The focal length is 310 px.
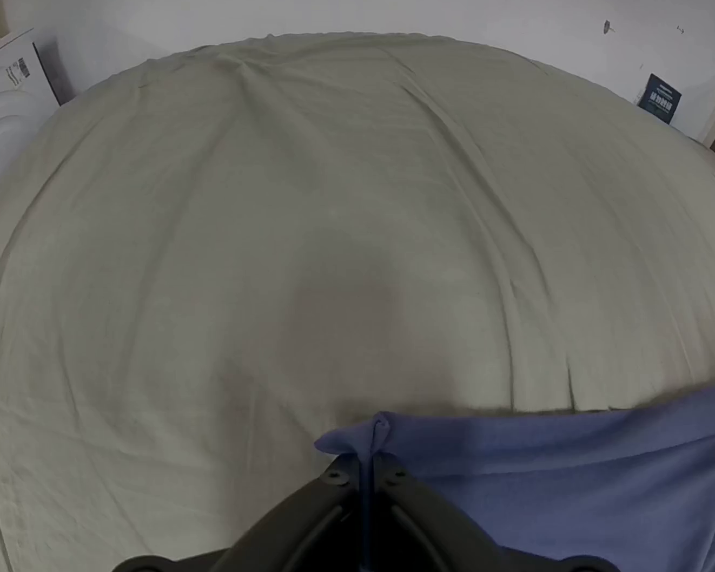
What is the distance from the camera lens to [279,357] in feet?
0.411

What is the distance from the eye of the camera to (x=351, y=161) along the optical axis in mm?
200

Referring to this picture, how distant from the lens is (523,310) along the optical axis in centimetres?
13.8

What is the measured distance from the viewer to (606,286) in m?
0.148

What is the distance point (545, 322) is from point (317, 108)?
0.820ft

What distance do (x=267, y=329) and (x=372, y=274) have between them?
56mm

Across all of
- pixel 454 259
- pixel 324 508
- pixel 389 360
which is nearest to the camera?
pixel 324 508

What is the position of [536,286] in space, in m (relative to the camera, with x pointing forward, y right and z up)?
(0.146, 0.095, 0.002)

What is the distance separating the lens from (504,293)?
0.143 metres

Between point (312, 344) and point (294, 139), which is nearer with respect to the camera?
point (312, 344)

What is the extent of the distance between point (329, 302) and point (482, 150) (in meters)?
0.178

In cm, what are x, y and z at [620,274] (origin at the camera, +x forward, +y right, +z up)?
(15.4, 17.2, 1.4)

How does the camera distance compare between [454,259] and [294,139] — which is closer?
[454,259]

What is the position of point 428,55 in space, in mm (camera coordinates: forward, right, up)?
(396, 107, 369)

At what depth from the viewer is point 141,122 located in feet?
0.909

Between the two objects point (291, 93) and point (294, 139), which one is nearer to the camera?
point (294, 139)

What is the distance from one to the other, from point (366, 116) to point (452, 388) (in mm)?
228

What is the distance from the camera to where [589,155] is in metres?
0.242

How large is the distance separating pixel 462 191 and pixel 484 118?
137mm

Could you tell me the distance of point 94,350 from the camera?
0.409ft

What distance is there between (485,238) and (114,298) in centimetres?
21.5

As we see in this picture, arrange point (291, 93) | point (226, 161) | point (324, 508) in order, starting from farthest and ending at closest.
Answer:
point (291, 93), point (226, 161), point (324, 508)

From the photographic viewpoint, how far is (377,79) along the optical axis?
30.4 cm
